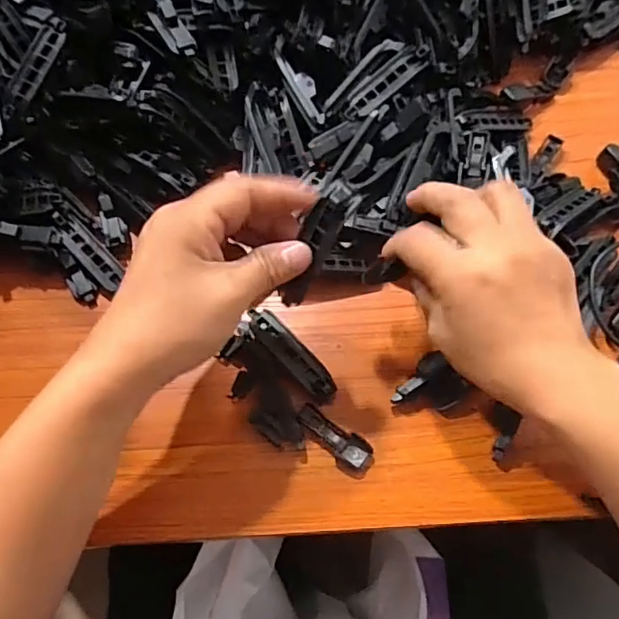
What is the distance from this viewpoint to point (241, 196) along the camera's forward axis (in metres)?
0.247

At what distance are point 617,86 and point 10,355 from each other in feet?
1.626

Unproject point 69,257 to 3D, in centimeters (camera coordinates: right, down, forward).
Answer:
(-16.3, -3.4, 35.9)

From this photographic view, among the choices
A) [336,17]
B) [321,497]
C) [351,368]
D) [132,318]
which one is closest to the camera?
[132,318]

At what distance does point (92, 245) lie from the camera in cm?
36.6

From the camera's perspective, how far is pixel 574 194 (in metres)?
0.377

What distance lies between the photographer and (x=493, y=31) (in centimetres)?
41.4

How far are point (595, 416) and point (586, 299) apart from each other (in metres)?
0.123

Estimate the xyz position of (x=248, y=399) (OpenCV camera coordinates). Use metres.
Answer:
(-0.039, 0.058, 0.334)

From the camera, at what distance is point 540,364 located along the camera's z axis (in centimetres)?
25.7

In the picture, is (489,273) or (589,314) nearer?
(489,273)

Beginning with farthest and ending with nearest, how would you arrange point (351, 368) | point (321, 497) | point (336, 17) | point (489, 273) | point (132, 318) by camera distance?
point (336, 17)
point (351, 368)
point (321, 497)
point (489, 273)
point (132, 318)

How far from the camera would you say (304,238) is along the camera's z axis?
265 millimetres

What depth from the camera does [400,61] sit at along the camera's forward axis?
382 mm

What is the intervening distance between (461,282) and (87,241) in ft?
0.823

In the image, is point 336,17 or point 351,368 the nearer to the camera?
point 351,368

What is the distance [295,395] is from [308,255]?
0.104 m

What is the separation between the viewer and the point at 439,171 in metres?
0.371

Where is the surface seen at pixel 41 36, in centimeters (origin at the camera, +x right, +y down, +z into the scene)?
(-17.3, -17.5, 35.5)

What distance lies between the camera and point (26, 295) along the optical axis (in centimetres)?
36.6

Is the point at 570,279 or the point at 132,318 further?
the point at 570,279

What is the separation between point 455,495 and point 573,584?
0.386m

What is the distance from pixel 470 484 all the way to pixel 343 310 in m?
0.135
